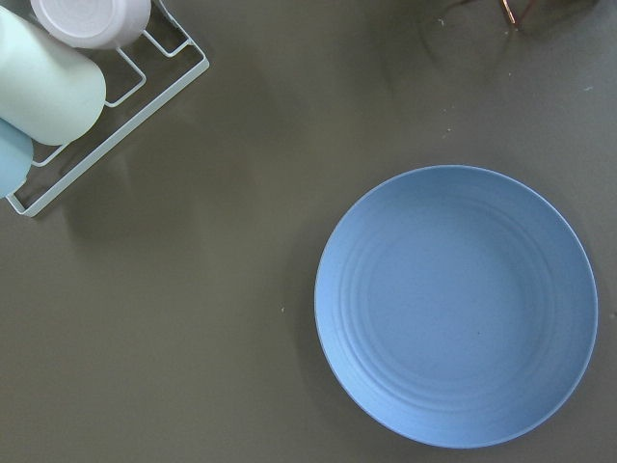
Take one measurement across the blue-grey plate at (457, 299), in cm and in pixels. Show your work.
Real span ≈ 22.6 cm
Opposite edges: (315, 306), (597, 306)
Span in the image = 597 − 315 = 282 px
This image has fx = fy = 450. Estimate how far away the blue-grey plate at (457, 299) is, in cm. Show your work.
Distance from the camera = focal length × real span ÷ span in the image = 450 × 22.6 ÷ 282 = 36.1 cm
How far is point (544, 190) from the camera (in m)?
0.398
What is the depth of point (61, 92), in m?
0.312
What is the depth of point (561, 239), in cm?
36.9
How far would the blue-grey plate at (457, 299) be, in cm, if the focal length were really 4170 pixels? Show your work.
Distance from the camera = focal length × real span ÷ span in the image = 4170 × 22.6 ÷ 282 = 334.2 cm
